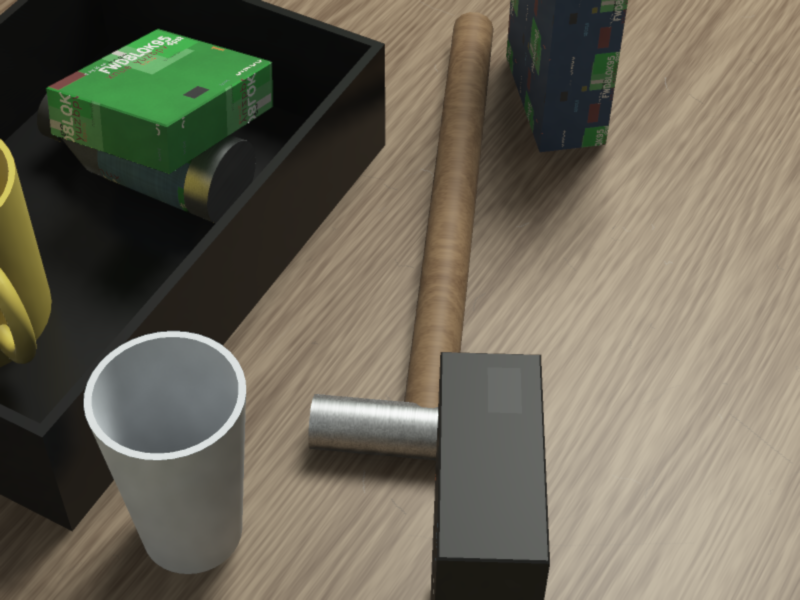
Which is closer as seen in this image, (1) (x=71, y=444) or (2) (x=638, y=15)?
(1) (x=71, y=444)

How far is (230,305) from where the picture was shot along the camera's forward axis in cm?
71.9

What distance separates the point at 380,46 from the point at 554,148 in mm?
124

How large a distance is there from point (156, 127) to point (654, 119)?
31.0 centimetres

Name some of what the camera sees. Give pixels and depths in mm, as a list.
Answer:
- cup (170, 415): 629 mm

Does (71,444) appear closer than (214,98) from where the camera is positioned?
Yes

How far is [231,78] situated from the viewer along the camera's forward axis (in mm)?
743

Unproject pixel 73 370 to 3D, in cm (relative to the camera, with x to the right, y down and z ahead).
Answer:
(-16.5, 3.6, 71.4)

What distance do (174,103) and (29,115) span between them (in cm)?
16.1

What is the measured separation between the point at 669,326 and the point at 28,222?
33.1cm

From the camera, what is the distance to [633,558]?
2.123 ft

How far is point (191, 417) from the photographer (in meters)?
0.63

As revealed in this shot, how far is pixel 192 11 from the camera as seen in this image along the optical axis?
2.704ft

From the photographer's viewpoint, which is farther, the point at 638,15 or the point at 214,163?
the point at 638,15

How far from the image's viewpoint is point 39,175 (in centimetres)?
80.6

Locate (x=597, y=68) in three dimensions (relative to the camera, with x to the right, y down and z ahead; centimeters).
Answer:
(10.9, -12.8, 78.3)

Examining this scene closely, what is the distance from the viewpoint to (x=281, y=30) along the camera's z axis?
0.80 metres

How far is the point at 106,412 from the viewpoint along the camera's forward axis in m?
0.59
